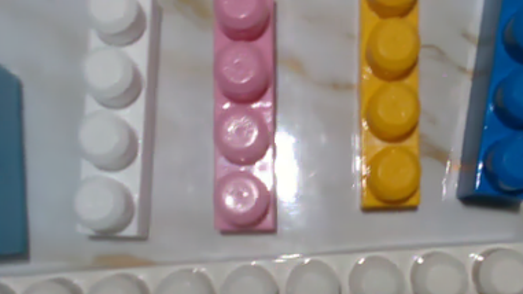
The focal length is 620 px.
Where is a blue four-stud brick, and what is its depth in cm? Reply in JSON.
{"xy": [503, 165], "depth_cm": 29.1}
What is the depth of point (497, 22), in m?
0.31
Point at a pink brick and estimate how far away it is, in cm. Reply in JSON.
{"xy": [246, 199], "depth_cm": 30.6}
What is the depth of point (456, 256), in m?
0.31
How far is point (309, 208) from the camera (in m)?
0.34
